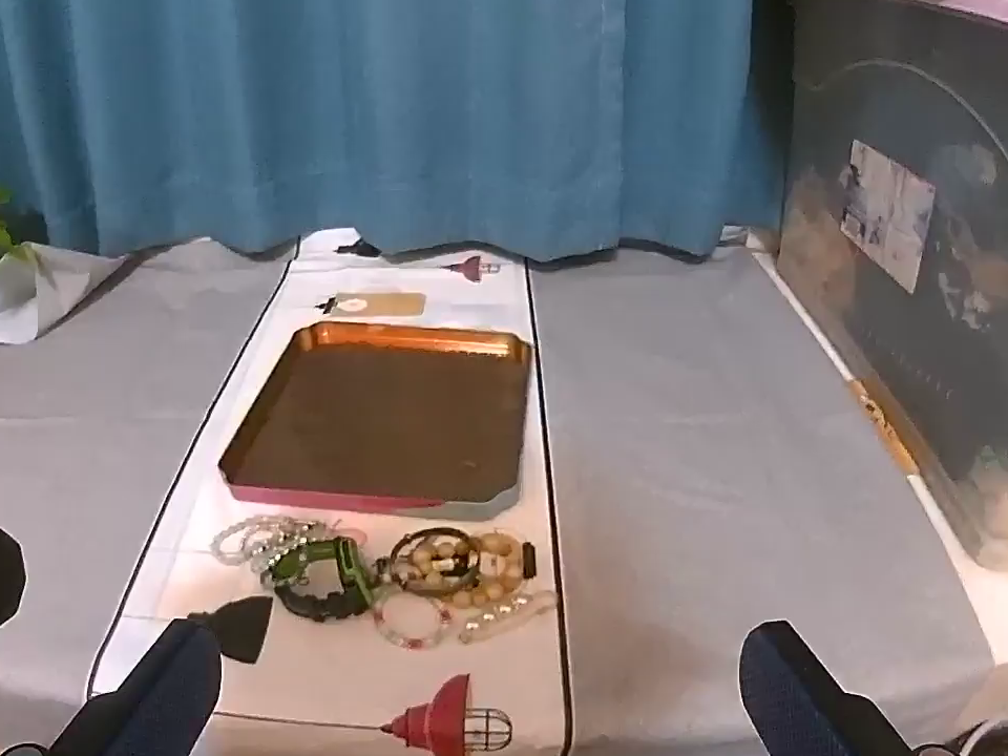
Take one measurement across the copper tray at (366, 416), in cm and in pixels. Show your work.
Actual size ≈ 25.5 cm
Opposite edges: (250, 409), (523, 428)
Size in pixels = √((523 − 250)² + (428 − 409)²) = 274 px
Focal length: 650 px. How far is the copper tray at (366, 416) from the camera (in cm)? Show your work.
Depth = focal length × actual size ÷ size in pixels = 650 × 25.5 ÷ 274 = 60.5 cm
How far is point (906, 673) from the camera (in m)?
0.37
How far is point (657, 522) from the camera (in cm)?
48.9
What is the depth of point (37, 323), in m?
0.73
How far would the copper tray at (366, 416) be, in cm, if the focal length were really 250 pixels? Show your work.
Depth = focal length × actual size ÷ size in pixels = 250 × 25.5 ÷ 274 = 23.3 cm
